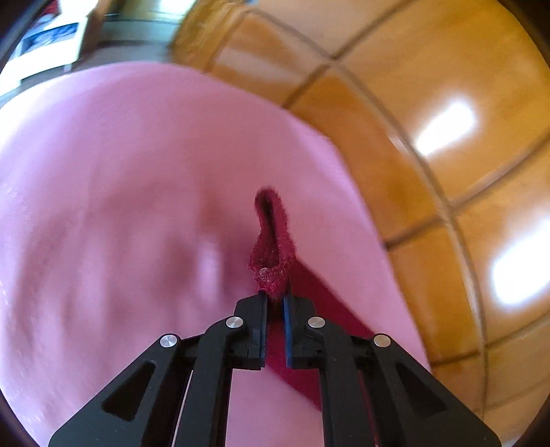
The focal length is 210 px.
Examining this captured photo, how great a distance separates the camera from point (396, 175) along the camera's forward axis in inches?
13.33

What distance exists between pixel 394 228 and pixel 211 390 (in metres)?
0.409

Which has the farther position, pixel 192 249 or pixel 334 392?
pixel 192 249

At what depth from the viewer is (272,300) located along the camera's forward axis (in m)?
0.099

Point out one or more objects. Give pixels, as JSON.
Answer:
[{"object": "maroon garment", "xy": [273, 254]}, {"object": "tiled floor", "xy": [447, 103]}]

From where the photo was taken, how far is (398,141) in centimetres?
32.0

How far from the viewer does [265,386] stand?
116 millimetres

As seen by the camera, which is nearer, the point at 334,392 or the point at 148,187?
the point at 334,392

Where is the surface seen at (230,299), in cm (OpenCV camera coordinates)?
(-3.0, 4.6, 13.7)

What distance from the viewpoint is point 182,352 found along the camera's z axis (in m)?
0.062

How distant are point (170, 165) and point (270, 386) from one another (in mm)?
179

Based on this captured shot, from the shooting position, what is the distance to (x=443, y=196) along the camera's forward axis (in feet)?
0.951

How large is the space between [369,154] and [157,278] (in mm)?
391

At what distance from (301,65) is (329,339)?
559 millimetres

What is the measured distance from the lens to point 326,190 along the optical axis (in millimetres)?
295

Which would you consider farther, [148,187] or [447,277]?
[447,277]

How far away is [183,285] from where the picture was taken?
0.122m

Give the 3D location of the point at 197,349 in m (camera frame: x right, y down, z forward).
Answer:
(-0.028, 0.043, 0.065)
